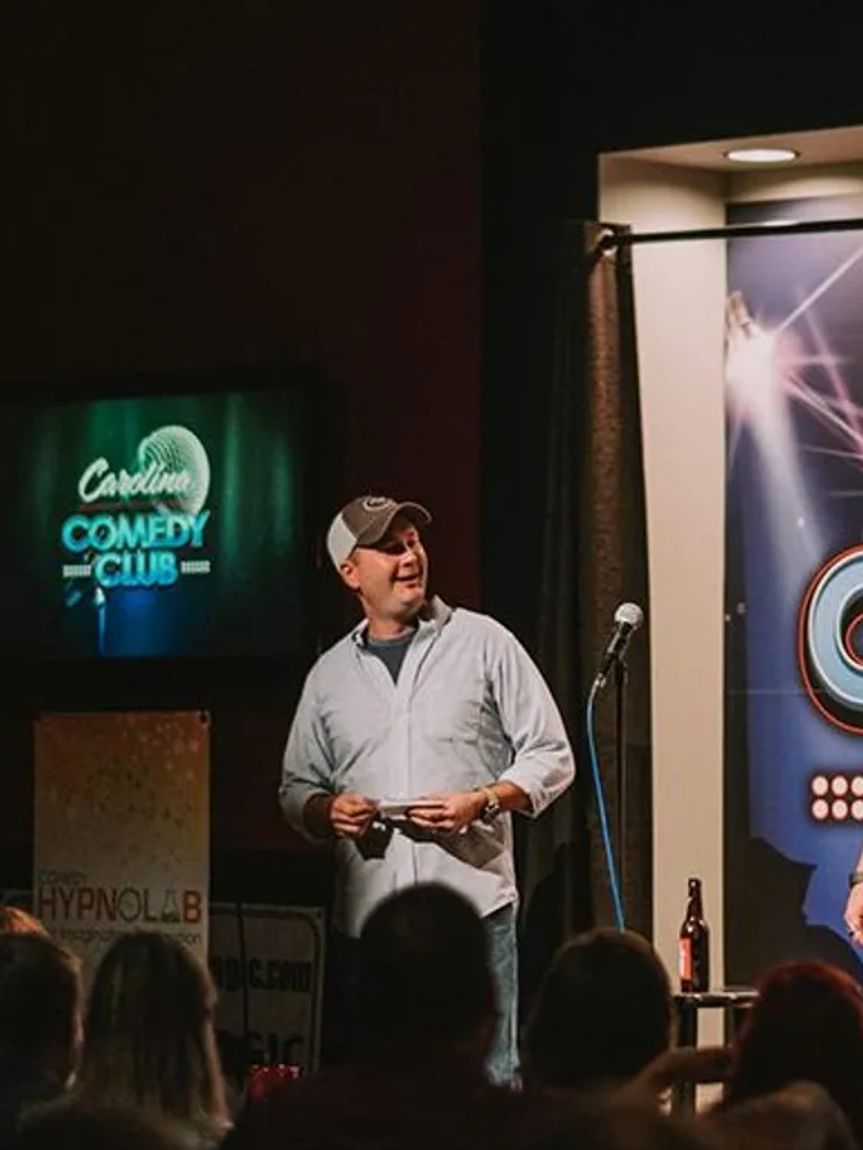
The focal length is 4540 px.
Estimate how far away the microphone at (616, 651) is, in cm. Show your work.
Opposite edges: (635, 603), (594, 687)
Physical size across the line of sight: about 23.5 cm
Apparent size = sqrt((635 - 594)^2 + (687 - 603)^2) = 93 px
Distance = focal length * physical size / apparent size = 4540 * 23.5 / 93 = 1147.2 cm
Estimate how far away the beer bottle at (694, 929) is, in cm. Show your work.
Opposite edges: (694, 877), (694, 993)
Physical size across the line of sight: about 28.9 cm
Apparent size = 993 - 877 = 116 px
Distance = focal length * physical size / apparent size = 4540 * 28.9 / 116 = 1131.1 cm
